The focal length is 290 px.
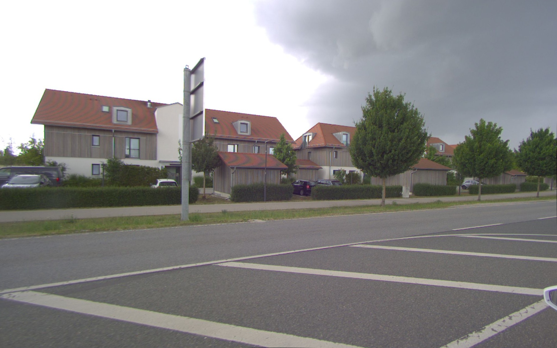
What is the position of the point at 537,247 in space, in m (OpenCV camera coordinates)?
(5.52, 1.48, 6.12)

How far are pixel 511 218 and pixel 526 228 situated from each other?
242 centimetres

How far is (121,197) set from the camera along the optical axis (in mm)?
16599

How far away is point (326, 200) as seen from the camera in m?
21.2

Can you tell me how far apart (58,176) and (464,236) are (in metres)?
28.8

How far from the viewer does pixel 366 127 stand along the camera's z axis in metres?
17.9

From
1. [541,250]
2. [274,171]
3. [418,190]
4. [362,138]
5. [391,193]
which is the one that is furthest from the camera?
[418,190]

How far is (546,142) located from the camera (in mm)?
29652

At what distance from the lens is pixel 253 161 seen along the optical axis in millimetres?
22580

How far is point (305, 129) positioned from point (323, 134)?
19.8 feet

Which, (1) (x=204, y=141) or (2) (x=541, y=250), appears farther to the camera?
(1) (x=204, y=141)

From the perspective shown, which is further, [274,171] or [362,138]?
[274,171]

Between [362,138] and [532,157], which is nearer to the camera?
[362,138]

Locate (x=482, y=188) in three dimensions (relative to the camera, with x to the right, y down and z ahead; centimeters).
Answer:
(2590, 151, 3659)

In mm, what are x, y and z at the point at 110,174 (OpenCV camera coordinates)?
(-16538, -153, 27799)

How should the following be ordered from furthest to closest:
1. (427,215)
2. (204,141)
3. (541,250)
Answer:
(204,141) → (427,215) → (541,250)

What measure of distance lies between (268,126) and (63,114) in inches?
930

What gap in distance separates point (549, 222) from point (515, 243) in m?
4.83

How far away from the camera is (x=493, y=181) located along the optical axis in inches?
1498

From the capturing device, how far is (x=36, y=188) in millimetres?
14676

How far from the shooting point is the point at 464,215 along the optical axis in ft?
36.8

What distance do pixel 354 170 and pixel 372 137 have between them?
2935 centimetres

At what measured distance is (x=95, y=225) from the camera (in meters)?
8.29
